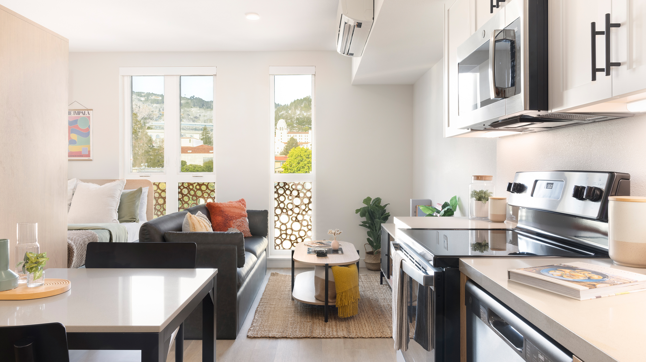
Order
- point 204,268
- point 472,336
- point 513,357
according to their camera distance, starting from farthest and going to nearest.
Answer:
point 204,268 > point 472,336 > point 513,357

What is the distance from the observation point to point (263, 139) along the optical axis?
14.6 feet

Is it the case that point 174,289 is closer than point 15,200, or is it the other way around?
point 174,289

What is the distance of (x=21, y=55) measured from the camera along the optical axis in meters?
1.69

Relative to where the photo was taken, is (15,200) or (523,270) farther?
(15,200)

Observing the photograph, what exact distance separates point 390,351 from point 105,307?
72.1 inches

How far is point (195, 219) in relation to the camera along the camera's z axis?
9.88 ft

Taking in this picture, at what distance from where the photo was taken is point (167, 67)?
4504 mm

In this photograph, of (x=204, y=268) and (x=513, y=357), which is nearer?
(x=513, y=357)

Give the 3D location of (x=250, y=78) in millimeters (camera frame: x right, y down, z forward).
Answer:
(-907, -1286, 4461)

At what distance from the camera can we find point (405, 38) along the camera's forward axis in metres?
2.73

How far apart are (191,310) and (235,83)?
12.2ft

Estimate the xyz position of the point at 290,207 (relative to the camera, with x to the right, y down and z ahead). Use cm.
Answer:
(-42, 34, 459)

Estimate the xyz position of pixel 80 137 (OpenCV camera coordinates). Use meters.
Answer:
(-3.11, -0.56, 4.57)

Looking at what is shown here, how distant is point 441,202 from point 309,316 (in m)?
1.62

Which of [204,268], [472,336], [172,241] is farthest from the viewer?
[172,241]

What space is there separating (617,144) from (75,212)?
15.4 ft

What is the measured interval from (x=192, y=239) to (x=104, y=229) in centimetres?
163

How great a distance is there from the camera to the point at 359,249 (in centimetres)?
450

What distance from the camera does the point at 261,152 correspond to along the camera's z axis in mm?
4465

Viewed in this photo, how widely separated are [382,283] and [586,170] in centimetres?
254

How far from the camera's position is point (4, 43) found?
1.60 meters

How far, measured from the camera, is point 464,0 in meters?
1.82
